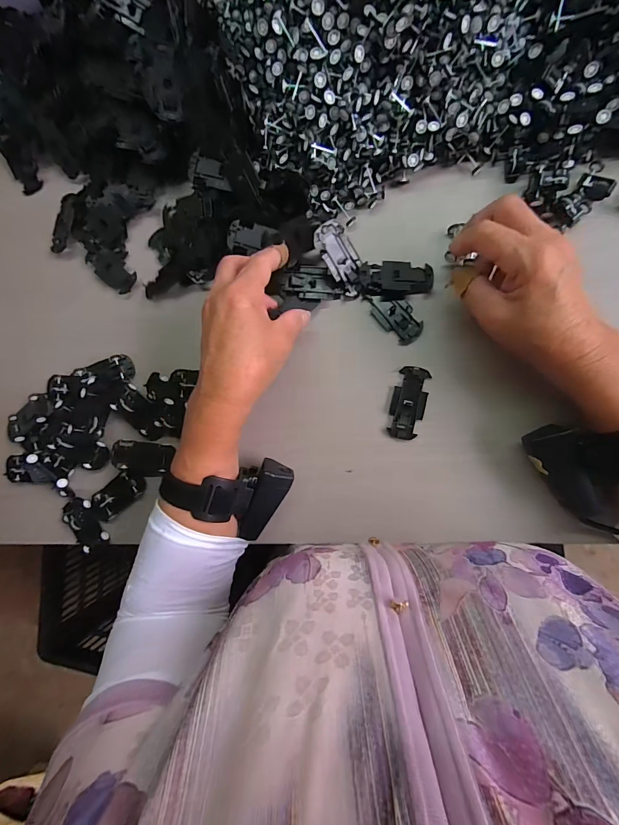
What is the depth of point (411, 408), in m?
0.320
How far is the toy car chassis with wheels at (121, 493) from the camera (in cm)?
37.0
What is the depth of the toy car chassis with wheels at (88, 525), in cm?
37.1
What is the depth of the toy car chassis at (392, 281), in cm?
32.1
